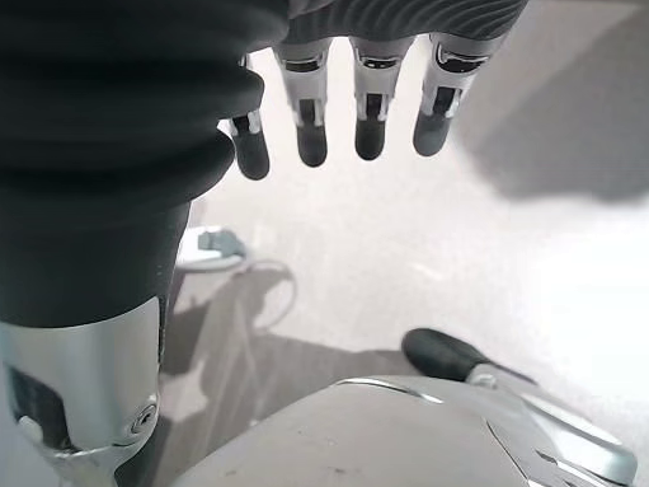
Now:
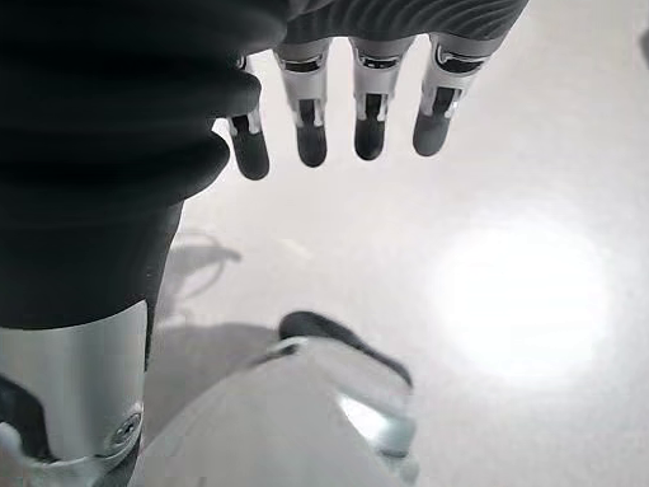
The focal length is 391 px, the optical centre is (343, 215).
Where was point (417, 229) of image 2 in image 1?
[531, 244]
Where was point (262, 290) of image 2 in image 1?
[381, 308]
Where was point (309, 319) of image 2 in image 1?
[431, 336]
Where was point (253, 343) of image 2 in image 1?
[377, 358]
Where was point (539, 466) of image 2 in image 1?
out of view
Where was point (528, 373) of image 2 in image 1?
out of view
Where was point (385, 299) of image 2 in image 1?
[504, 314]
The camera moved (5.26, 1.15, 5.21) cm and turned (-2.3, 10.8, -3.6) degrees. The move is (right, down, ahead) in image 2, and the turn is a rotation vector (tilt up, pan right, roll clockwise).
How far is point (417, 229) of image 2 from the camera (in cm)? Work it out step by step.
Match in image 1: (531, 244)
Lens distortion: small
Without the rotation = (531, 244) rotated by (2.3, -10.8, 3.6) degrees = (445, 236)
Shift in x = 445 - 417 = 28 px
Pixels from centre = 445 - 343 = 102 px
Depth = (focal length * move right - pixels from centre * move ahead) / shift = (391 * 5.26 - 102 * 5.21) / 28 = (2056.66 - 531.42) / 28 = 1525.24 / 28 = 54.5 cm
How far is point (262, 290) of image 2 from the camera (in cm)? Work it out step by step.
Match in image 1: (381, 308)
Lens distortion: small
Without the rotation = (381, 308) rotated by (2.3, -10.8, 3.6) degrees = (302, 291)
Shift in x = 302 - 262 = 40 px
Pixels from centre = 302 - 343 = -41 px
Depth = (focal length * move right - pixels from centre * move ahead) / shift = (391 * 5.26 - (-41) * 5.21) / 40 = (2056.66 - (-213.61)) / 40 = 2270.27 / 40 = 56.8 cm
